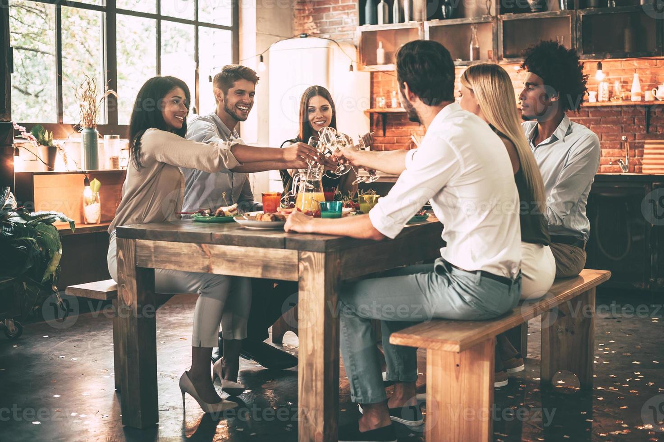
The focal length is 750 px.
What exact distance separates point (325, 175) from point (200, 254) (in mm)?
1498

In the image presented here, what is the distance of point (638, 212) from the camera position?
5469mm

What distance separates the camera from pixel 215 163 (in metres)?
2.95

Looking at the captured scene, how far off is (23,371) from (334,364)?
6.38 feet

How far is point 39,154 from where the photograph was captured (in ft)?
16.4

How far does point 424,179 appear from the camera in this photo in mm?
2344

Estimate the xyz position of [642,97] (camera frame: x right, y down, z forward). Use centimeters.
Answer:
(247, -98, 597)

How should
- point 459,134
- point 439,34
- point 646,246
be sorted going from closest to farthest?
point 459,134
point 646,246
point 439,34

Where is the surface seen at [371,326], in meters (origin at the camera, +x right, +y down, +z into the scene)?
(0.14, 0.36, 2.59)

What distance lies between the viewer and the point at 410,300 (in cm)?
246

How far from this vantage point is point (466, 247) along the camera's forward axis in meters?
2.40

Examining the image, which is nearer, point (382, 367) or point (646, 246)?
point (382, 367)

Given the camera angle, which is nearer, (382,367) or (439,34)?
(382,367)

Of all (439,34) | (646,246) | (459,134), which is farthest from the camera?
(439,34)

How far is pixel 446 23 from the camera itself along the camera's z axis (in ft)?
21.5

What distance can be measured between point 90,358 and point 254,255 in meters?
1.82

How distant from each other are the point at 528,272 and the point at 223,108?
1.89 m

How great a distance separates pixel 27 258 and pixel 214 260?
6.36 feet

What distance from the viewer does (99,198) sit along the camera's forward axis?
17.5ft

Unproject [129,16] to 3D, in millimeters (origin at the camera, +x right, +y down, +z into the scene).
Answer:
(-1646, -1655, 6082)

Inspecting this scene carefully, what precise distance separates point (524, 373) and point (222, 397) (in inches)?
56.7

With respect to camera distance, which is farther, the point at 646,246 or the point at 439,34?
the point at 439,34

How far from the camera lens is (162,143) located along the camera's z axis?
2.98 meters
